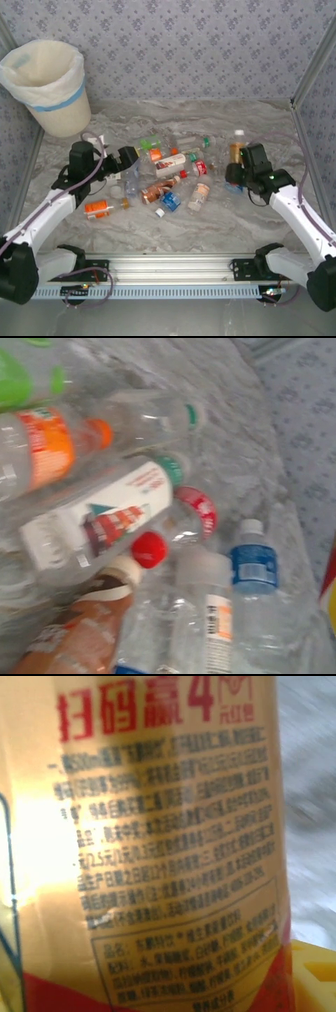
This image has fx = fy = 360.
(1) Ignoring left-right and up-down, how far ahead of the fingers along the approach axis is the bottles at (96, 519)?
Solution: ~5.1 inches
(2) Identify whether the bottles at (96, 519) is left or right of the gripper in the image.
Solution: left
